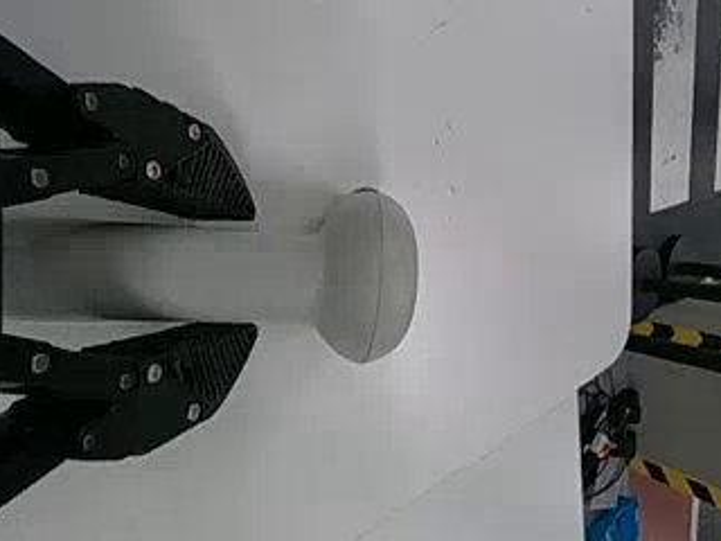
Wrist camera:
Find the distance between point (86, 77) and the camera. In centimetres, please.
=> 17.6 centimetres
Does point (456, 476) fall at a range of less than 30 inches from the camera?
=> yes
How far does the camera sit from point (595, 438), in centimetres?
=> 184.9 centimetres
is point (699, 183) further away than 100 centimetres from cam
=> yes
